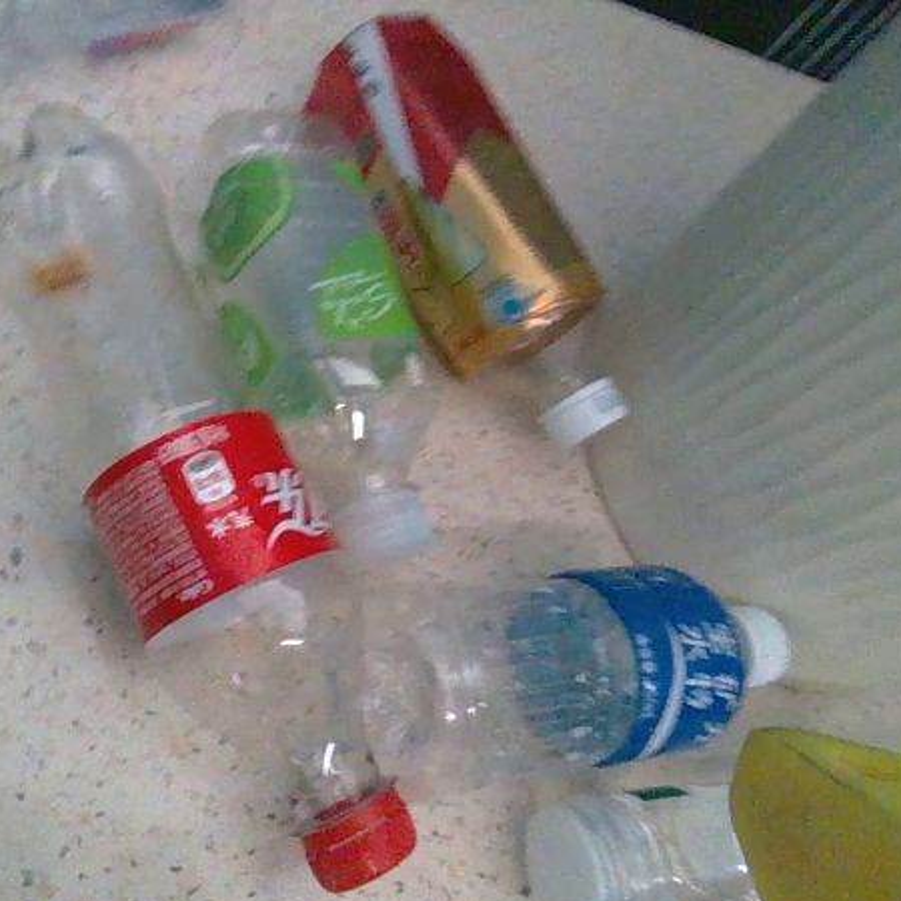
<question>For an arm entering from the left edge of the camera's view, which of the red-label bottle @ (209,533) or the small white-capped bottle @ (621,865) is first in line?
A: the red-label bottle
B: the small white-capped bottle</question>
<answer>A</answer>
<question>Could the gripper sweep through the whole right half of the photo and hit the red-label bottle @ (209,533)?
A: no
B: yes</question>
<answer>A</answer>
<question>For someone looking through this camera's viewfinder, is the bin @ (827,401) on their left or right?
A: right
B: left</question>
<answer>A</answer>
